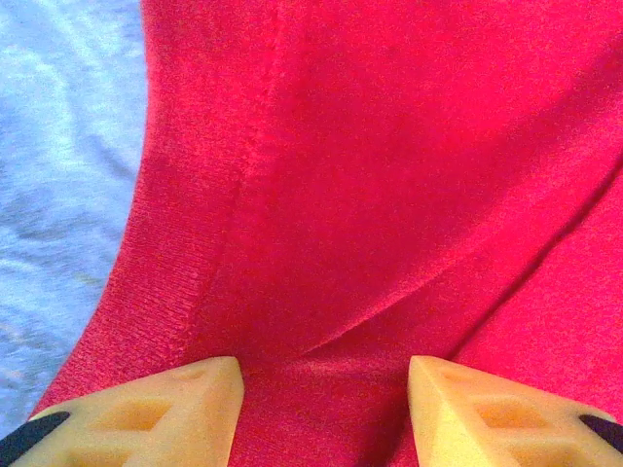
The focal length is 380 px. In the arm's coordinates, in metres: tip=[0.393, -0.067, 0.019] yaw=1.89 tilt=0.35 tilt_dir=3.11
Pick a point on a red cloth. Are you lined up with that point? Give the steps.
Red cloth: at (380, 182)
Going straight down, the gripper lands at: (321, 376)
Error right in the image ~ 0.013 m
Error up in the image ~ 0.047 m
Image right, in the arm's axes = (cos(yaw), sin(yaw)) = (cos(1.89), sin(1.89)) = (-0.314, 0.949)
Image up, in the arm's axes = (-sin(yaw), cos(yaw)) = (-0.949, -0.314)
Move = error right * image right + error up * image up = 0.013 * (-0.314, 0.949) + 0.047 * (-0.949, -0.314) = (-0.049, -0.002) m
New position = tip + move = (0.393, -0.067) + (-0.049, -0.002) = (0.344, -0.069) m
Distance to move = sqrt((-0.049)**2 + (-0.002)**2) = 0.049 m
Lined up (within 0.02 m)? 0.049 >= 0.02, so no
